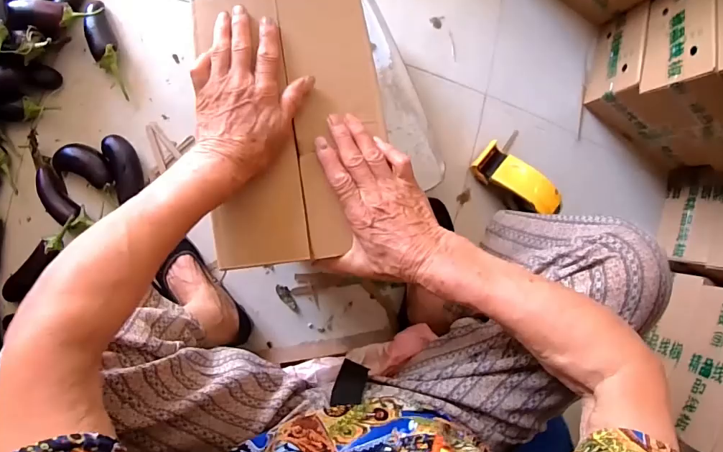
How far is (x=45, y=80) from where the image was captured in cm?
58.1

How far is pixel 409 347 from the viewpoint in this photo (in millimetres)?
586

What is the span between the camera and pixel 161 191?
31.4 centimetres

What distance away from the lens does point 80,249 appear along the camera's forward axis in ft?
0.845

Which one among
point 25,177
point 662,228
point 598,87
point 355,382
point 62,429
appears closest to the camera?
point 62,429

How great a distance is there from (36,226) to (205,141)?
0.526 m

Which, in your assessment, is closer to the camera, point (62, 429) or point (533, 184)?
point (62, 429)

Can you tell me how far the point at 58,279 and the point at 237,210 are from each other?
203 mm

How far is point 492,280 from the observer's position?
14.39 inches

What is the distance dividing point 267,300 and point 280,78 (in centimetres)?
42.5

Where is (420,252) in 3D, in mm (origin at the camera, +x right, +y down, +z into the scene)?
(54, 24, 396)

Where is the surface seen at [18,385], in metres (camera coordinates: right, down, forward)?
(-0.193, 0.102, 0.187)

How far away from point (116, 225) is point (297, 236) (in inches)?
7.17

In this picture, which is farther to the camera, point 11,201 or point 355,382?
point 11,201

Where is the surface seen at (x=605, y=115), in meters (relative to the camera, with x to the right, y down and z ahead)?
(0.512, -0.207, 0.789)

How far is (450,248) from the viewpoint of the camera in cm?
39.6

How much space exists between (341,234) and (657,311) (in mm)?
327

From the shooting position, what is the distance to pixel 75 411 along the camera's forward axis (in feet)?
0.669

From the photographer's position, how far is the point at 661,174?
842 millimetres

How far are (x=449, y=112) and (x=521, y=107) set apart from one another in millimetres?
155

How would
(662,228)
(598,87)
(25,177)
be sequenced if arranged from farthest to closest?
(662,228) > (598,87) > (25,177)

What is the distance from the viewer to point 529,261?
480mm

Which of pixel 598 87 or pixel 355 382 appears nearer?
pixel 355 382
